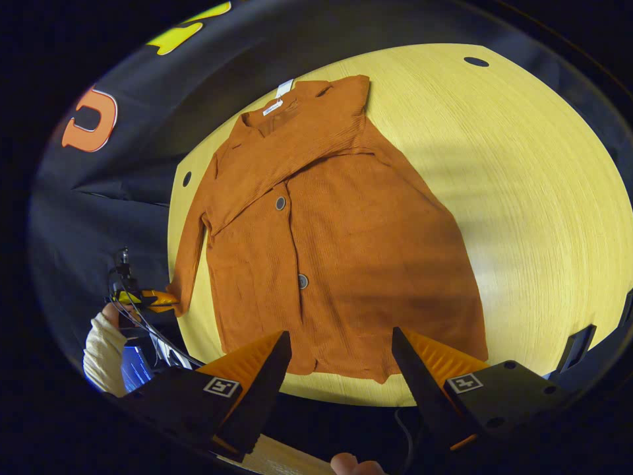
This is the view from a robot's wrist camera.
- depth at the jacket at [340, 245]: 27 centimeters
- measured depth of the spot at pixel [398, 397]: 20 centimeters
- proximity winner the spot at pixel [202, 263] vs the spot at pixel [444, 317]: the spot at pixel [444, 317]
